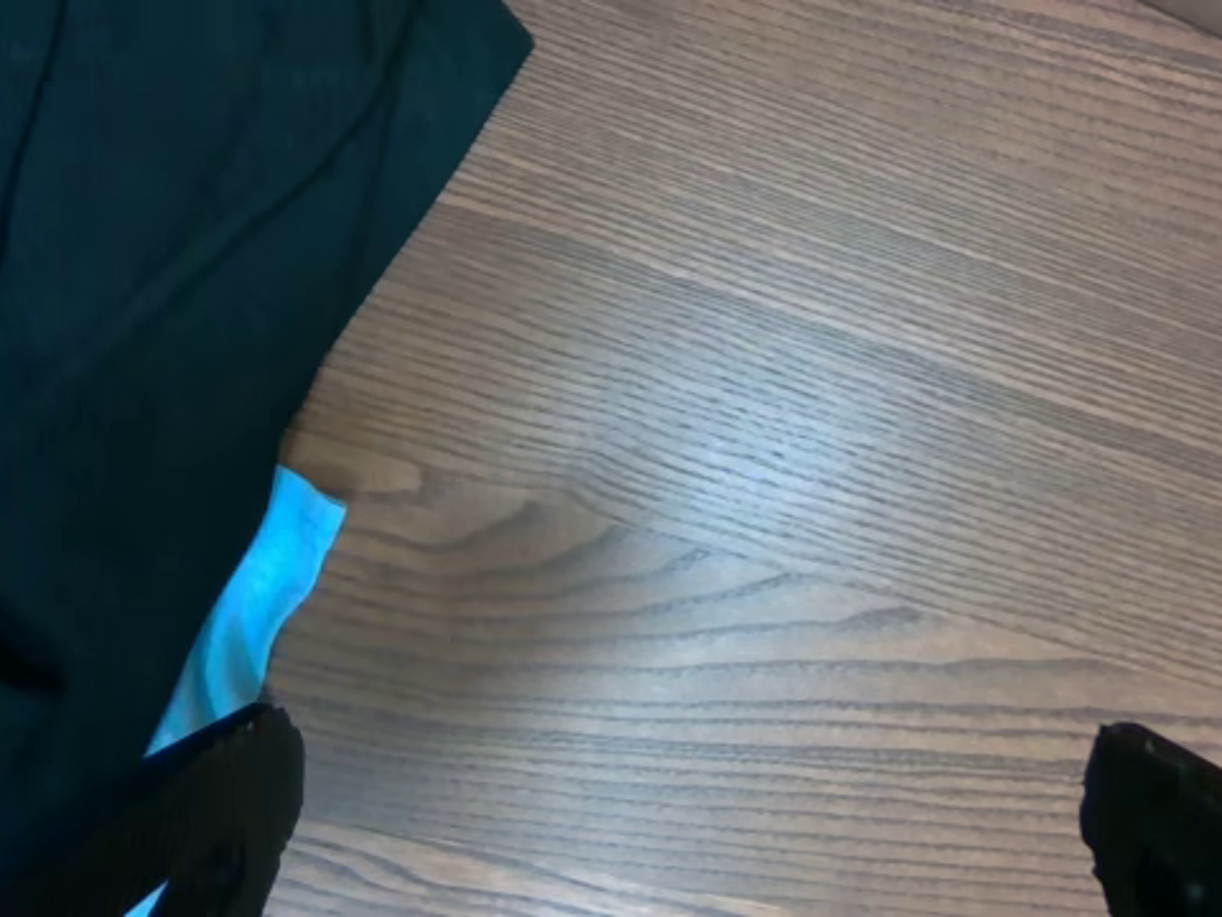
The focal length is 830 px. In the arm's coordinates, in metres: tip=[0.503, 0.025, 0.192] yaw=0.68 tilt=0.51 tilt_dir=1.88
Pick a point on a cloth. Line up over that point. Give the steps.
Cloth: pixel (171, 161)
Going straight down, the gripper lands at: (582, 564)
Error right in the picture ≈ -0.125 m
Error up in the picture ≈ 0.124 m
Picture right, in the arm's axes = (cos(yaw), sin(yaw)) = (cos(0.68), sin(0.68)) = (0.778, 0.629)
Picture up, in the arm's axes = (-sin(yaw), cos(yaw)) = (-0.629, 0.778)
Move = error right * picture right + error up * picture up = -0.125 * (0.778, 0.629) + 0.124 * (-0.629, 0.778) = (-0.175, 0.018) m
Goal = tip + move = (0.503, 0.025) + (-0.175, 0.018) = (0.328, 0.043) m
Length of the move = sqrt((-0.175)^2 + 0.018^2) = 0.176 m
Lined up before moving (within 0.02 m)? 0.176 >= 0.02, so no
